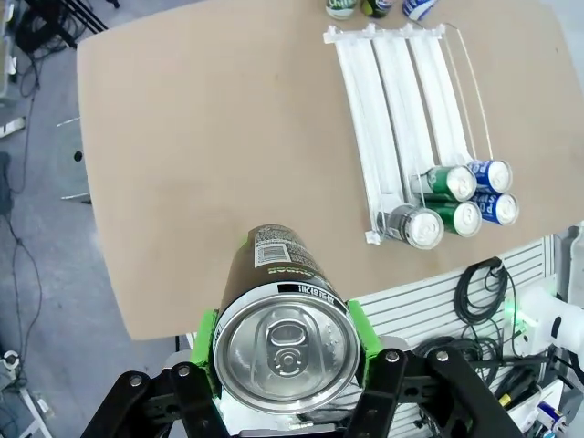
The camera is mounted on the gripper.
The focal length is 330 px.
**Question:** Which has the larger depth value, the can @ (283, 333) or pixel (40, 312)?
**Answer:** Pixel (40, 312)

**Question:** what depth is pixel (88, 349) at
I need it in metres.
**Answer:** ~1.423 m

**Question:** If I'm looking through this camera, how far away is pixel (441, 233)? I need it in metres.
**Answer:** ~0.426 m

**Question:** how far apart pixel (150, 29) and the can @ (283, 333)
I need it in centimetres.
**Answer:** ~61.2 cm

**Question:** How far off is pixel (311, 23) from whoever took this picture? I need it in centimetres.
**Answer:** ~52.3 cm

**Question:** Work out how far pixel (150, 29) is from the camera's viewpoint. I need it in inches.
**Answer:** ~19.7 in

